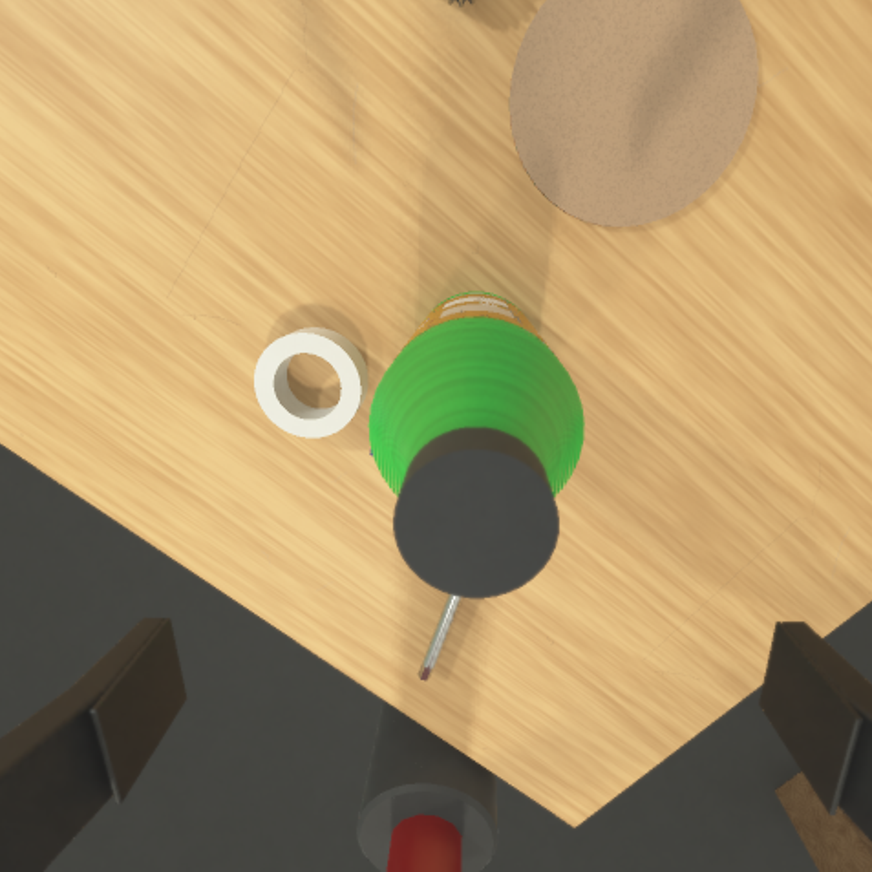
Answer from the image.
fingertips to the bottle under 0.068 m?
Options: No | Yes
-> Yes
I need to know whether the coaster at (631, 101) is less than 0.1 m from the hand's fingertips.
Options: Yes | No
-> No
Robot, how far are your fingertips from the surface at (549, 399) in meters?
-> 0.06 m
How much do the fingers need to go left or right to get in line with the roll of tape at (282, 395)?
Options: 0.09 m to the left | 0.09 m to the right
-> 0.09 m to the left
To get my fingers lined up with the surface at (790, 436), which way and how far do I move sideways?
Options: 0.16 m to the left | 0.16 m to the right
-> 0.16 m to the right
